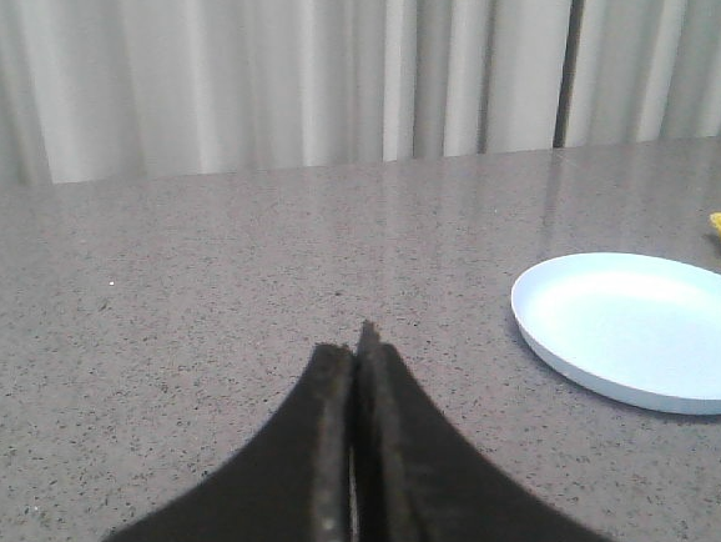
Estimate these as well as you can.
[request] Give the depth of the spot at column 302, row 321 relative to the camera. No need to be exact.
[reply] About 46 centimetres
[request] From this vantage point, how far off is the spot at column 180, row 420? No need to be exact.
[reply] About 36 centimetres
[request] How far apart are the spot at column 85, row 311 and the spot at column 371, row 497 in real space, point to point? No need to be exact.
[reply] About 44 centimetres
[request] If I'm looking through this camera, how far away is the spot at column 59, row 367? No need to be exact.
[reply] About 41 centimetres
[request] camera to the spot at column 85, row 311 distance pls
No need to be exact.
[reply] About 47 centimetres
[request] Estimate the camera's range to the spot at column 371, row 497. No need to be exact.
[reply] About 9 centimetres
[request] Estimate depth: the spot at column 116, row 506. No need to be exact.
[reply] About 31 centimetres
